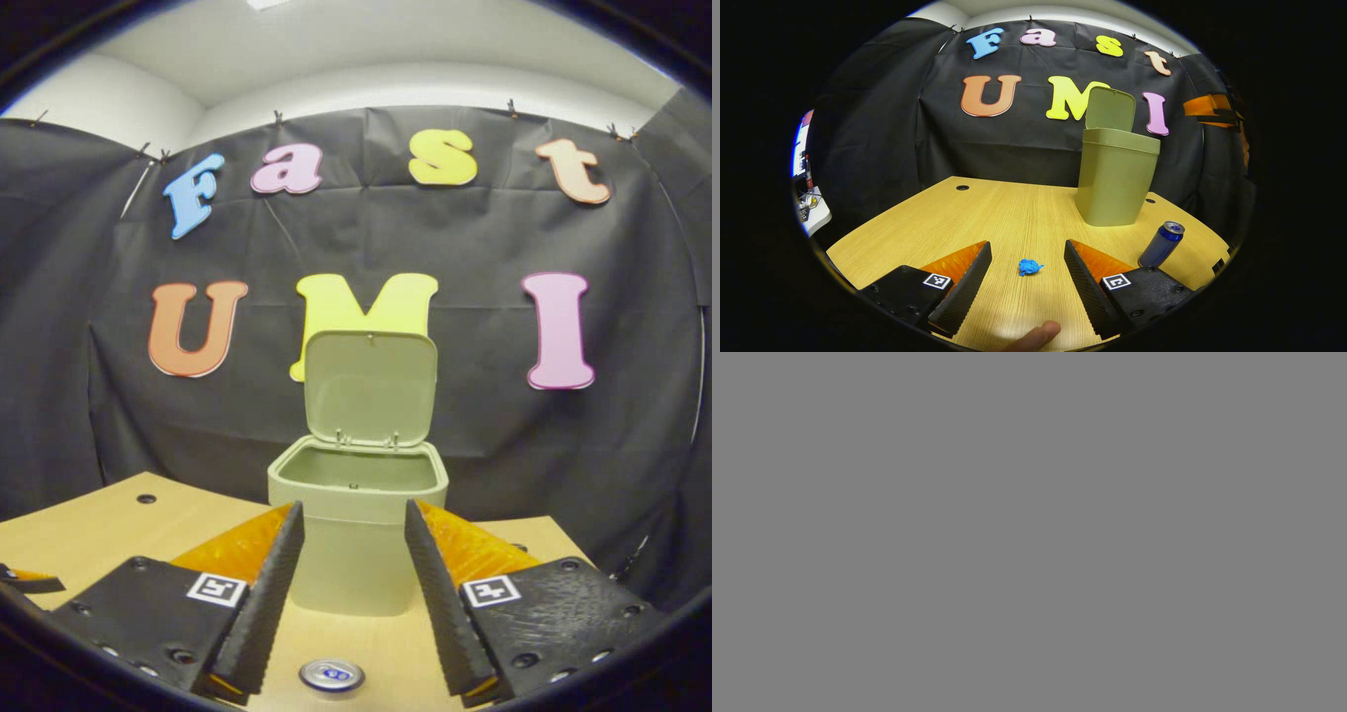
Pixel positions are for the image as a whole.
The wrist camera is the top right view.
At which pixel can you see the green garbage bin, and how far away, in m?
(1114,180), 0.323 m

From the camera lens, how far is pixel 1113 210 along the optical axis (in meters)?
0.35

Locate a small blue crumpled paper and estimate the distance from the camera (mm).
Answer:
[1030,267], 210 mm

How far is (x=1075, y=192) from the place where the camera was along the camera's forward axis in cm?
61.1

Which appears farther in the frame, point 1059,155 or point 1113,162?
point 1059,155

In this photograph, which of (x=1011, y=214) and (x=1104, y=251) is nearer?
(x=1104, y=251)

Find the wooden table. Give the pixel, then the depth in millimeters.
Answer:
(994, 215), 393 millimeters

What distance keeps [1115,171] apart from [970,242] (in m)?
0.36

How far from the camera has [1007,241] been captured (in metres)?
0.29

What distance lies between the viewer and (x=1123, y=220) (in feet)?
1.16

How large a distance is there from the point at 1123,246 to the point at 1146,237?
9.1cm

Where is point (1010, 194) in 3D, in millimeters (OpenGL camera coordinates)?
(-73, -62, -541)

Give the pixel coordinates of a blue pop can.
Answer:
(1160, 245)

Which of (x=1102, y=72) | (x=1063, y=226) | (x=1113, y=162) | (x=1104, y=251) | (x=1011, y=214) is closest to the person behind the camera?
(x=1104, y=251)

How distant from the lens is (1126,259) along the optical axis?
234 millimetres

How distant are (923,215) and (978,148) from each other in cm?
44.0

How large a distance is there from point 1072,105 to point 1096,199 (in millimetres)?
562

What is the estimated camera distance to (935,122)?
631mm

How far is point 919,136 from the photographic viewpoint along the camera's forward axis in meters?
0.64

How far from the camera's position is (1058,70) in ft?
2.05

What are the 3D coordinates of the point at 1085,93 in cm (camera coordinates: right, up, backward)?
(27.4, 49.3, -65.2)
